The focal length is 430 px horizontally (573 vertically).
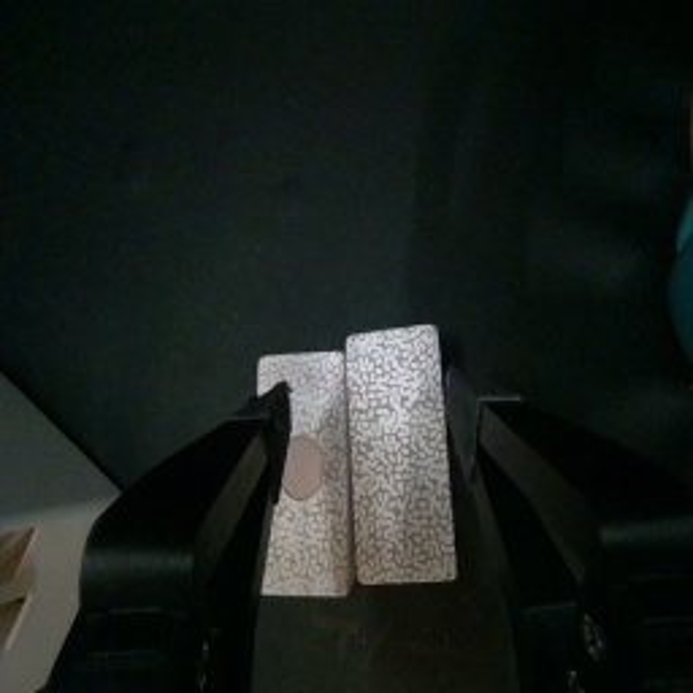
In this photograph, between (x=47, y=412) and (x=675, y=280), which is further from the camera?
(x=47, y=412)

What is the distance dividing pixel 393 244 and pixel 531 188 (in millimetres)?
61

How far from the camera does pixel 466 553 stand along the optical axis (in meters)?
0.17

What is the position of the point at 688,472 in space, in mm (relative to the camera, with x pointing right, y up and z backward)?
(128, -35, -157)

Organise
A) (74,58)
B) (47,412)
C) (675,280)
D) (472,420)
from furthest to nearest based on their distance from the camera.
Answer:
(74,58) → (47,412) → (675,280) → (472,420)

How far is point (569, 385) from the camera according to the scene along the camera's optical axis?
0.17 metres

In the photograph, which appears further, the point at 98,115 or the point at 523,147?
the point at 98,115

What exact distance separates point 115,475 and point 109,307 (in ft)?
0.21

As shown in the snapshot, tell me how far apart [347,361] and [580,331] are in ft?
0.31

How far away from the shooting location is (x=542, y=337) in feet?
0.56

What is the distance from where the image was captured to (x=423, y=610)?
17.0 cm

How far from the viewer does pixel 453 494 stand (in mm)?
173

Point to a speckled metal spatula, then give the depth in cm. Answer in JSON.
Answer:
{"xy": [361, 456], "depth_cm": 16.2}

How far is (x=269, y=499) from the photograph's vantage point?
4.74 inches

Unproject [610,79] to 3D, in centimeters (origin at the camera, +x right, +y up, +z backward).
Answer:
(11.2, 8.5, -17.8)

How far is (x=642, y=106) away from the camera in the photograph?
0.17m

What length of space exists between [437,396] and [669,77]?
14.0cm

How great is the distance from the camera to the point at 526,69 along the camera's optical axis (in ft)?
0.61
